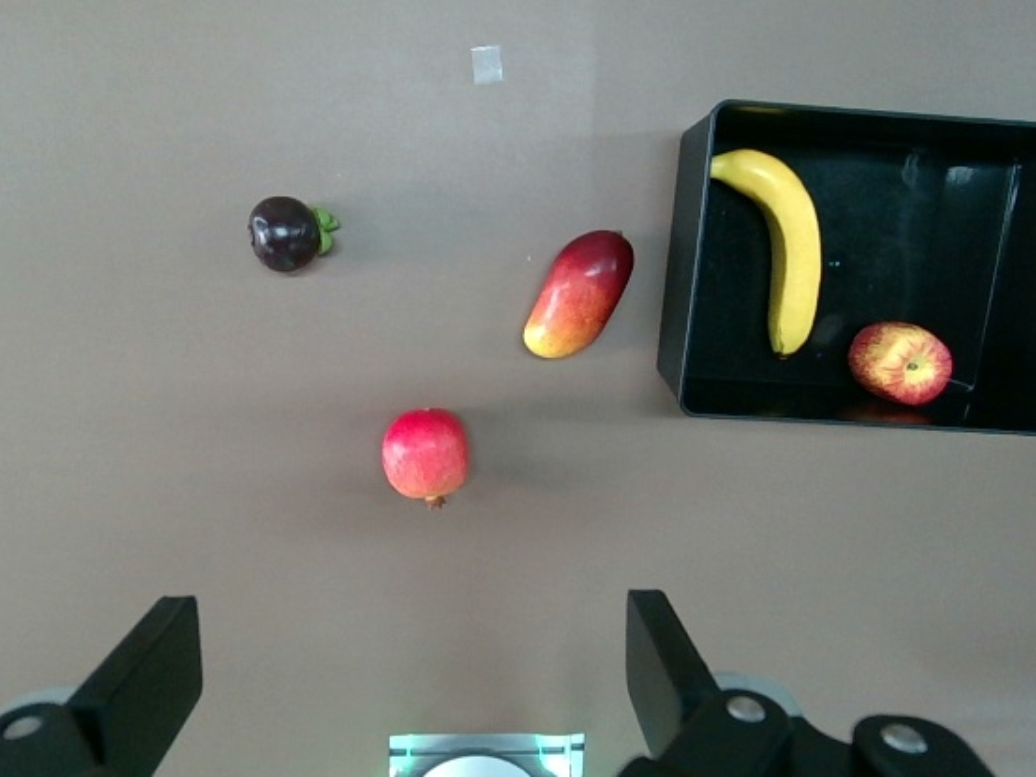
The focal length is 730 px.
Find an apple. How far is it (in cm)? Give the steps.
Location: (900, 364)
Opposite edges: (883, 397), (918, 327)
Span in the image = sqrt((918 - 883)**2 + (397 - 327)**2) = 78 px
True span ~ 6.5 cm
Distance = focal length * true span / span in the image = 730 * 6.5 / 78 = 60.8 cm
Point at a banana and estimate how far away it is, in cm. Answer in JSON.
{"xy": [789, 244], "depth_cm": 60.4}
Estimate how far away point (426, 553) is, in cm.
68.8
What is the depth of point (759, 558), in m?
0.69
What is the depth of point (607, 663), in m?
0.71
